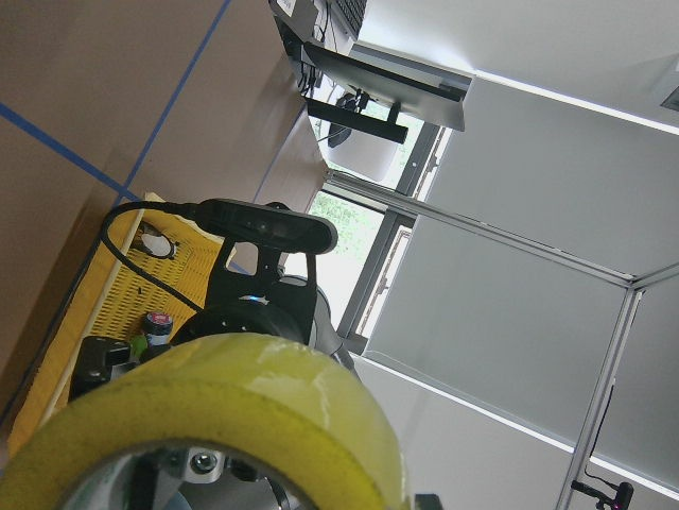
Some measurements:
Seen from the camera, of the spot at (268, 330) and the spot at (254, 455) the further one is the spot at (268, 330).
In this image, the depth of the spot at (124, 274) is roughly 28.5 inches.
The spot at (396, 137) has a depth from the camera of 46.1 inches.
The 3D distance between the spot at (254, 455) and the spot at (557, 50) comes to 107.4 inches.
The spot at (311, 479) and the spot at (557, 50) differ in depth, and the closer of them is the spot at (311, 479).
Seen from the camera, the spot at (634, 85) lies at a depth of 96.1 inches.
